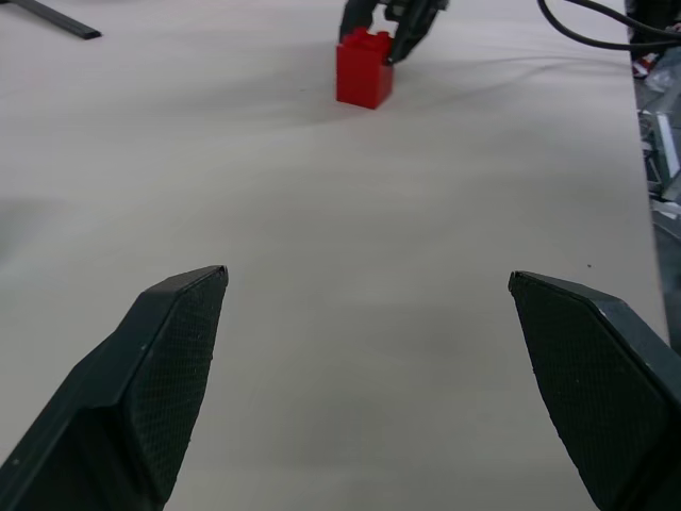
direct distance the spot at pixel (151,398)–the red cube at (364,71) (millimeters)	260
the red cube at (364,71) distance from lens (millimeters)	276
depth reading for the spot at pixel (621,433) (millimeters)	63
